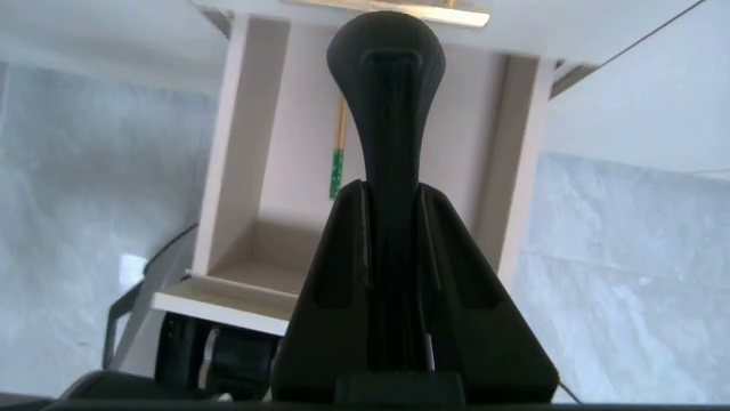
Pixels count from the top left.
closest to lens, the drawer @ [228, 171] or the spot at pixel [53, 270]: drawer @ [228, 171]
3D distance between the spot at pixel [566, 252] and the drawer @ [228, 171] (mm): 847
the spot at pixel [566, 252] minus the spot at pixel [691, 72] depth (mm): 580
